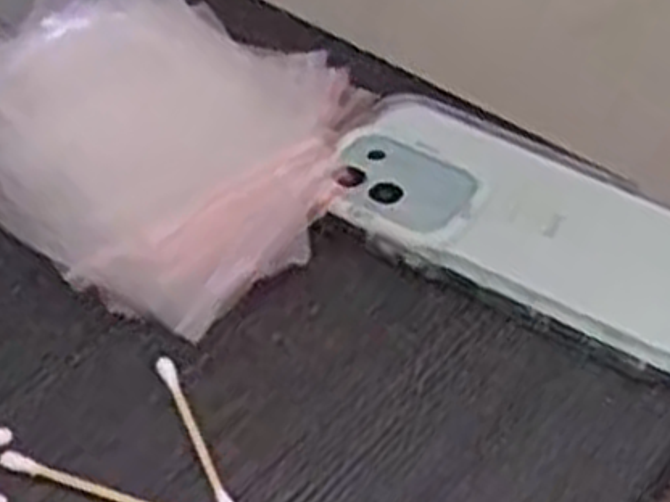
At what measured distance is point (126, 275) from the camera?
1.444 ft

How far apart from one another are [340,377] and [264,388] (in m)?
0.03

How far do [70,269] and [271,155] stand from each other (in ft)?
0.28

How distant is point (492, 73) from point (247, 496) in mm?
428

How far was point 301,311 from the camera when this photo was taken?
0.47 metres

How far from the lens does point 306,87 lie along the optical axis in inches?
20.15

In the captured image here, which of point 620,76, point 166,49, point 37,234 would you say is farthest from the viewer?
point 620,76

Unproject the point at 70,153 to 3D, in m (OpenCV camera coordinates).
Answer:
(-0.097, -0.036, 0.470)

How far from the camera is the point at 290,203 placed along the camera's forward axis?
45.8 cm

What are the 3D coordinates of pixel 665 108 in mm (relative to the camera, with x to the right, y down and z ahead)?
(206, -89, 759)

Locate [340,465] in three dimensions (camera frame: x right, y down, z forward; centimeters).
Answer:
(0.2, 7.7, 44.9)

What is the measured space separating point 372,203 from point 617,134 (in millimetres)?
370

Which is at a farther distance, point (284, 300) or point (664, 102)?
point (664, 102)

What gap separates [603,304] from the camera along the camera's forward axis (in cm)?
43.4

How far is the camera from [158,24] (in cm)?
52.5

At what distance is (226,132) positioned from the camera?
0.49 m

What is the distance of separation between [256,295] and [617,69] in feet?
1.20

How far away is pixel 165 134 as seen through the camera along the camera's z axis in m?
0.48

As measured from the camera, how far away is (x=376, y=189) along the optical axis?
47.2cm

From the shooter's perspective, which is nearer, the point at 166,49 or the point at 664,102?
the point at 166,49

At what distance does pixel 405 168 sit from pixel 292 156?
44mm

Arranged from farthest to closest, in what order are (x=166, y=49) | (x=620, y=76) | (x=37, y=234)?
1. (x=620, y=76)
2. (x=166, y=49)
3. (x=37, y=234)

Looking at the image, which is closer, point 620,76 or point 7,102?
point 7,102
